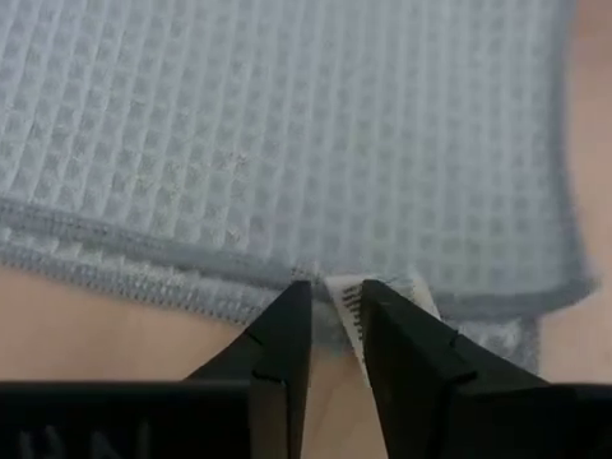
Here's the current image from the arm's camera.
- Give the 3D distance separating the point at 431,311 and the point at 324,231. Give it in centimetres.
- The distance is about 3.9 cm.
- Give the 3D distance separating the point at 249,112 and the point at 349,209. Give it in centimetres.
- The distance is about 4.3 cm.
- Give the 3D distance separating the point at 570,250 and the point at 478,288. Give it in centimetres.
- The distance is about 3.4 cm.
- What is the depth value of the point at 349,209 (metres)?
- Estimated at 0.125 m.
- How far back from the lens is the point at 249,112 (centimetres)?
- Somewhere near 12.7 cm.
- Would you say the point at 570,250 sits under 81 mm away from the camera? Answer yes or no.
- No.
